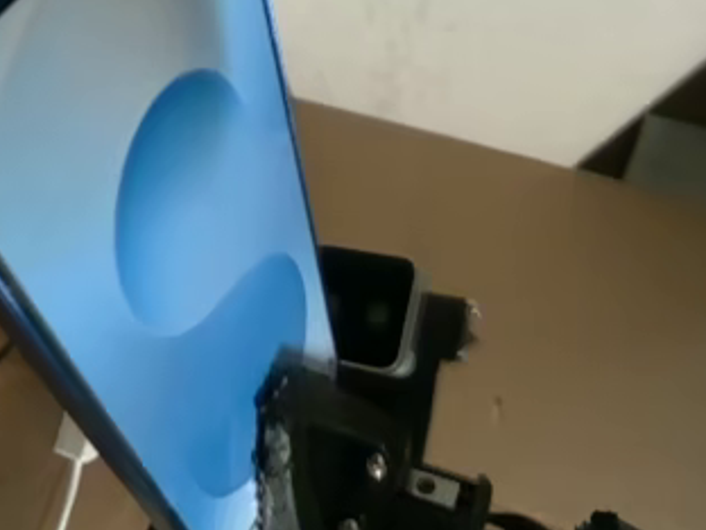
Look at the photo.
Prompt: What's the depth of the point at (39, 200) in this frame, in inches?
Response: Approx. 3.2in

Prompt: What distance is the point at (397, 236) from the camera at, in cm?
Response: Approx. 94.9cm

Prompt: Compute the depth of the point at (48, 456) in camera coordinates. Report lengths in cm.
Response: Approx. 51.5cm

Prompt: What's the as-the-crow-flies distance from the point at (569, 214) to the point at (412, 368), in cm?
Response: Approx. 71.7cm

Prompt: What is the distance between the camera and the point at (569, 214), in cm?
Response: Approx. 93.2cm

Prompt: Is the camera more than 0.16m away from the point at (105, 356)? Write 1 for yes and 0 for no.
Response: 0

